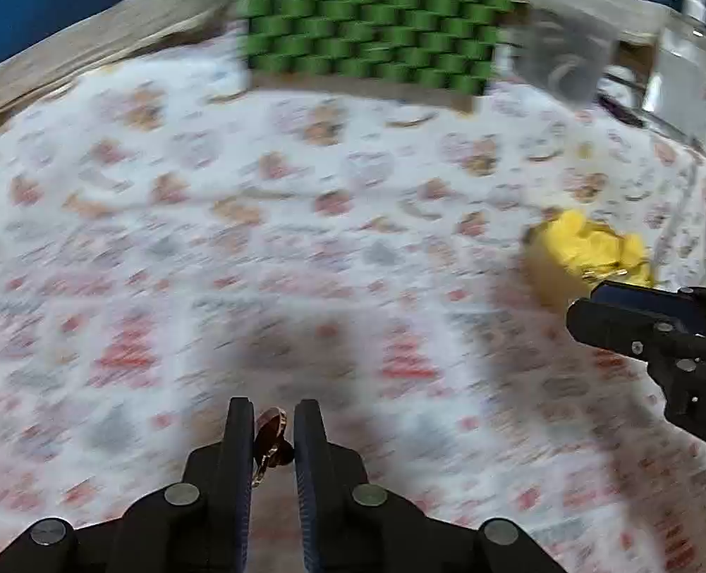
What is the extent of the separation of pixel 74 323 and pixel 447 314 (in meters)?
0.261

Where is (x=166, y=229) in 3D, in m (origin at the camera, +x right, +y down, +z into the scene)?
(-0.153, -0.049, 0.334)

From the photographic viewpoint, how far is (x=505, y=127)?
319 mm

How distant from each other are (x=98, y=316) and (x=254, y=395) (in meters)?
0.124

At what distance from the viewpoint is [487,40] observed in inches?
9.74

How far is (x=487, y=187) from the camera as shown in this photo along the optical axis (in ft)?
1.158

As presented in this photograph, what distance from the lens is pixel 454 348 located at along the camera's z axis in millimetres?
285

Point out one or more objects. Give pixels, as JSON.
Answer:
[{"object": "bottle", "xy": [694, 40]}]

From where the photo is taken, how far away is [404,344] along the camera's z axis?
279mm

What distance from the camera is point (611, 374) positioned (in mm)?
286

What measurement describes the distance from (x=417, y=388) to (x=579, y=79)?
299mm

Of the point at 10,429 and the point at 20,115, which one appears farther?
the point at 20,115

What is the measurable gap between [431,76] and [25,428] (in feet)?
1.098

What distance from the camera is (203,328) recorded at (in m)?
0.257

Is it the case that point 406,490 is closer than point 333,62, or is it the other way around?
point 406,490

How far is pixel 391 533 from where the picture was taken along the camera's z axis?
0.226ft

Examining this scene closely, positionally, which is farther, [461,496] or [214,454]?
[461,496]

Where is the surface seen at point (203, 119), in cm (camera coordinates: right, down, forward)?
(-10.2, -12.1, 28.0)
